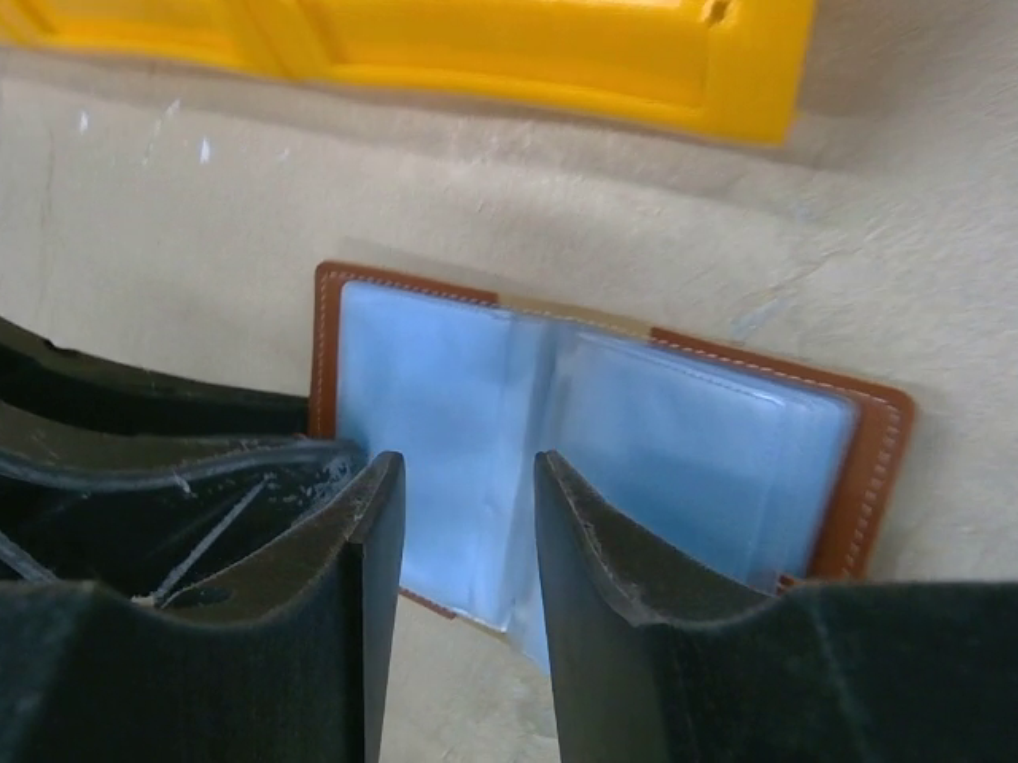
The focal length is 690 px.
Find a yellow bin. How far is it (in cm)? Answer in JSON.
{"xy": [679, 64], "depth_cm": 12.3}
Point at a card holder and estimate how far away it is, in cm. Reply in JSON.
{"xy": [470, 377], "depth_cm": 19.0}
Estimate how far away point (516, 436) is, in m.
0.187
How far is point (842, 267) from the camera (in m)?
0.149
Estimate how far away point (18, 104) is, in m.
0.289
